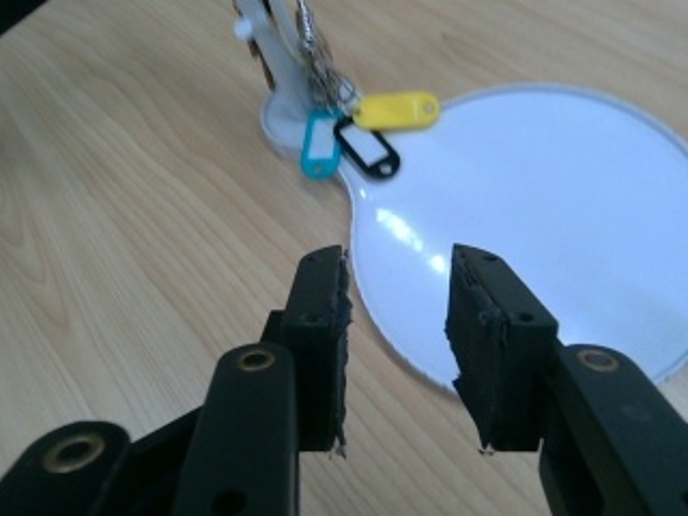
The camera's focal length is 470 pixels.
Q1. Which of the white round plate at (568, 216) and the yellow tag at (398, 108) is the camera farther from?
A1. Farther: the yellow tag

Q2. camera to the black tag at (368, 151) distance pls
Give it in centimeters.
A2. The black tag at (368, 151) sits about 25.4 centimeters away.

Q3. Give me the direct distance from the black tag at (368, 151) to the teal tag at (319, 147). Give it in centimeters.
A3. Roughly 2.9 centimeters in a straight line.

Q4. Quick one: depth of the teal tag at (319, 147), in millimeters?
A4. Around 263 millimeters.

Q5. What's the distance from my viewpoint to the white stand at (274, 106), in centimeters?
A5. Roughly 28.6 centimeters.

